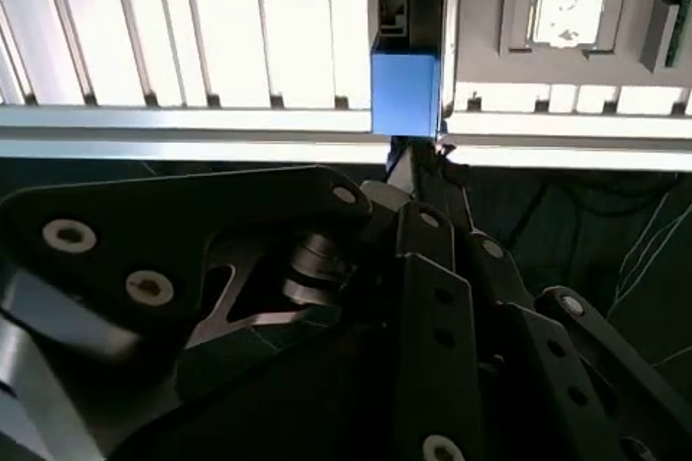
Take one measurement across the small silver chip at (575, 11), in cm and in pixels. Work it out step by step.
Physical size: about 3.4 cm
Edge pixels: (534, 7), (600, 14)
Apparent size = sqrt((600 - 534)^2 + (14 - 7)^2) = 66 px
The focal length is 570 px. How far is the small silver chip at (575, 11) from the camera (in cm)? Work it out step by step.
Depth = focal length * physical size / apparent size = 570 * 3.4 / 66 = 29.4 cm
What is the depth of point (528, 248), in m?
1.371
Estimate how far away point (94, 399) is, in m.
0.069
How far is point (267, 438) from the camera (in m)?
0.066
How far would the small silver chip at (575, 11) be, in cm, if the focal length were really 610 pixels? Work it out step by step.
Depth = focal length * physical size / apparent size = 610 * 3.4 / 66 = 31.4 cm
